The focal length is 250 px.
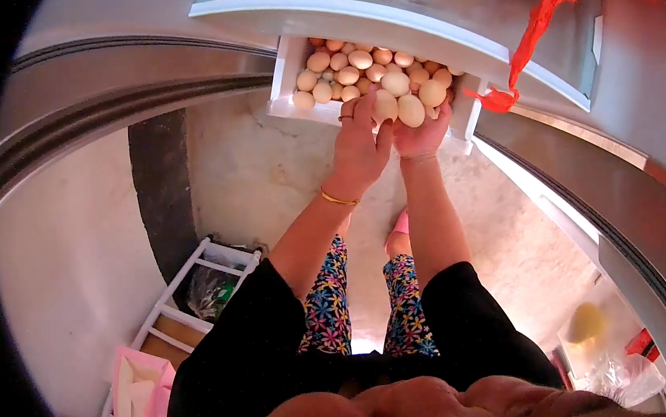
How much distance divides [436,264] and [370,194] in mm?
569

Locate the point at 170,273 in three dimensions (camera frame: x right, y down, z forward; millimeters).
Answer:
(-615, 243, 768)

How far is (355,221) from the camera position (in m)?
0.96

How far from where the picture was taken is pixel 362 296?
1101 millimetres

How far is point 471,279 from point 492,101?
0.770ft

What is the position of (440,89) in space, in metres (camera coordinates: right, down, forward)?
(0.225, -0.256, 0.457)

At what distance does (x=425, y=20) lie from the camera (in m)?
0.13

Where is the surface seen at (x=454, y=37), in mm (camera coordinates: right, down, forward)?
(85, -126, 135)

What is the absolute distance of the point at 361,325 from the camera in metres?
1.19

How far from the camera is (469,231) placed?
34.17 inches

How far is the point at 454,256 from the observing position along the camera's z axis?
0.32 metres

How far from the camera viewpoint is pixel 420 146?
381mm

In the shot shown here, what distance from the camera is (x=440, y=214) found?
0.34 meters

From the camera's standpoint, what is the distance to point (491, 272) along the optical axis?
3.204 feet
